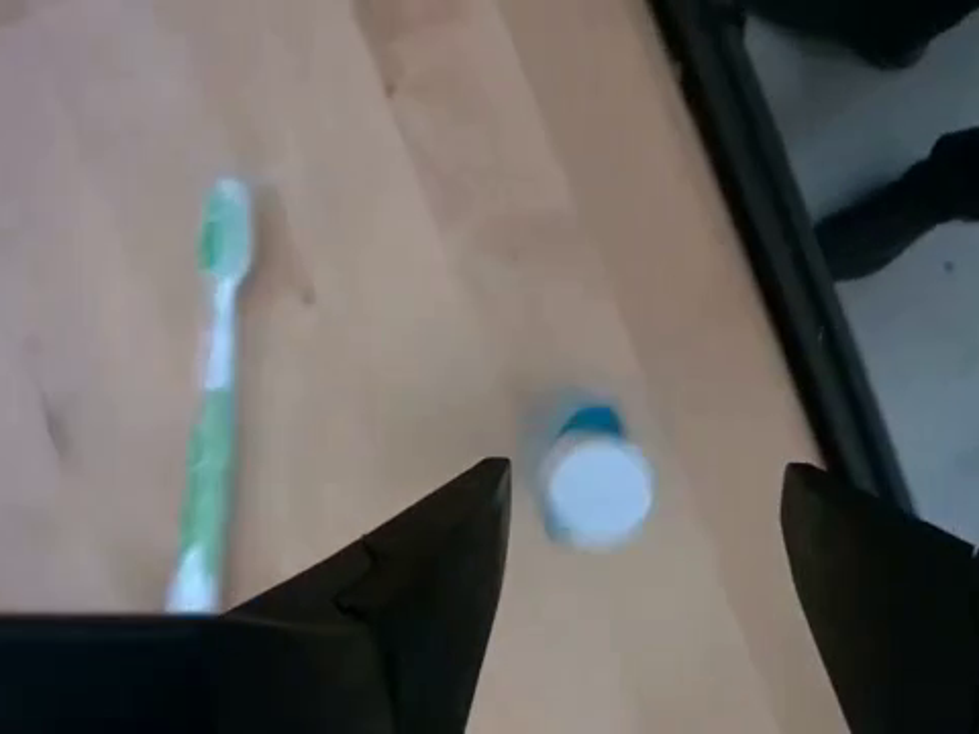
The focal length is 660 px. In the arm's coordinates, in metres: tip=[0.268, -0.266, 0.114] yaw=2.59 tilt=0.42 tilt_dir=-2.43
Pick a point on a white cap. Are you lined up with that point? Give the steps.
White cap: at (598, 476)
Where the gripper would land: (612, 470)
Gap right in the picture: about -0.003 m
Gap up in the picture: about -0.002 m
Picture right, in the arm's axes = (cos(yaw), sin(yaw)) = (cos(2.59), sin(2.59)) = (-0.852, 0.524)
Picture up, in the arm's axes = (-sin(yaw), cos(yaw)) = (-0.524, -0.852)
Move = gap right * picture right + gap up * picture up = -0.003 * (-0.852, 0.524) + (-0.002) * (-0.524, -0.852) = (0.004, 0.000) m
Goal = tip + move = (0.268, -0.266) + (0.004, 0.000) = (0.272, -0.266) m
Distance to move = sqrt(0.004^2 + 0.000^2) = 0.004 m
Lined up (within 0.02 m)? 0.004 < 0.02, so yes
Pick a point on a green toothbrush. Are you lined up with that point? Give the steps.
Green toothbrush: at (225, 247)
Where the gripper would land: (612, 470)
Gap right in the picture: about -0.108 m
Gap up in the picture: about 0.064 m
Picture right, in the arm's axes = (cos(yaw), sin(yaw)) = (cos(2.59), sin(2.59)) = (-0.852, 0.524)
Picture up, in the arm's axes = (-sin(yaw), cos(yaw)) = (-0.524, -0.852)
Move = gap right * picture right + gap up * picture up = -0.108 * (-0.852, 0.524) + 0.064 * (-0.524, -0.852) = (0.058, -0.111) m
Goal = tip + move = (0.268, -0.266) + (0.058, -0.111) = (0.326, -0.377) m
Distance to move = sqrt(0.058^2 + (-0.111)^2) = 0.125 m
Lined up (within 0.02 m)? 0.125 >= 0.02, so no
